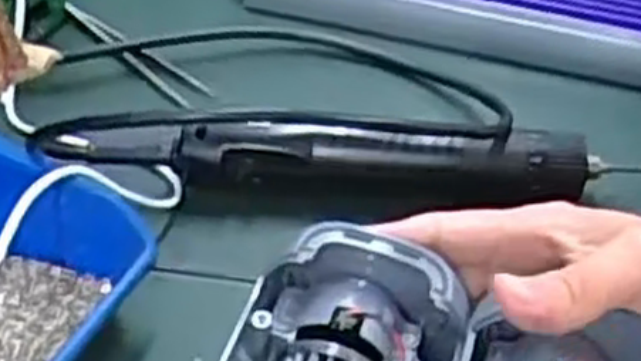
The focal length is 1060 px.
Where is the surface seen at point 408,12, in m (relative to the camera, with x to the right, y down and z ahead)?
(0.051, -0.098, 0.615)

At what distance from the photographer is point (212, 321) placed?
1.609 ft

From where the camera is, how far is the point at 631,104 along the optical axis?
0.580m

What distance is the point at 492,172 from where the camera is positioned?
0.522 m

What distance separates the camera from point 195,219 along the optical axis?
1.756ft

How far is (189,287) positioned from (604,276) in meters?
0.209

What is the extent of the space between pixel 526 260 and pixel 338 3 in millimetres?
253

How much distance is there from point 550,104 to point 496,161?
3.49 inches

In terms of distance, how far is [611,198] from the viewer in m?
0.533

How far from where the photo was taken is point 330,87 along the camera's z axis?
591 mm

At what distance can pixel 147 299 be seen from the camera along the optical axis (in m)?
0.505

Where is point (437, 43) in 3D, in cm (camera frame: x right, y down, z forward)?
(6.7, -7.9, 60.7)

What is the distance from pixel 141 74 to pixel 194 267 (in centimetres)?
13.6

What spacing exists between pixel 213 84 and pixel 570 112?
0.198m

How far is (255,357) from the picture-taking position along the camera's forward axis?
428mm

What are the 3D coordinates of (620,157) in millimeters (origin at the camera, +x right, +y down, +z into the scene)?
(154, -12, 533)

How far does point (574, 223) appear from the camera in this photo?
417mm
